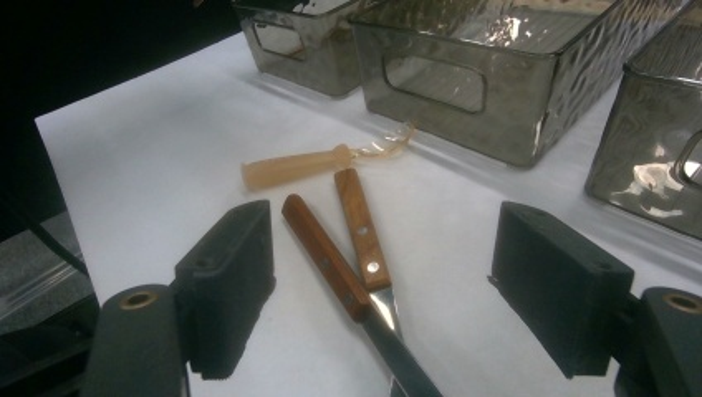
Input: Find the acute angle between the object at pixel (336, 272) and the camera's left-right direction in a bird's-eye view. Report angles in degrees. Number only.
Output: 61
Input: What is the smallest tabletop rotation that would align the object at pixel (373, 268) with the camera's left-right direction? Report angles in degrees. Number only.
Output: 79
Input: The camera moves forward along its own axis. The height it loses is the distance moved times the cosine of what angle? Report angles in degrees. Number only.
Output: 46
